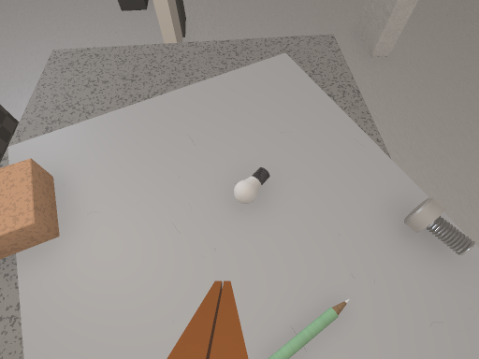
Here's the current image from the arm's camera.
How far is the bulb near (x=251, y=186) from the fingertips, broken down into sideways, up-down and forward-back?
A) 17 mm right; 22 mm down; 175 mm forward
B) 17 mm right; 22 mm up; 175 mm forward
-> B
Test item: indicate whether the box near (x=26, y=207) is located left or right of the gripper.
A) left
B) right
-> A
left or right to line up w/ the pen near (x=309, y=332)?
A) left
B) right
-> B
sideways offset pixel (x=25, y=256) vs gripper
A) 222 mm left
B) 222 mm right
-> A
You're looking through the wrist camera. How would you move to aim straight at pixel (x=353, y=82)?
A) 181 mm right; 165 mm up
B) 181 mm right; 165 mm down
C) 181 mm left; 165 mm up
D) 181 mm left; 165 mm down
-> A
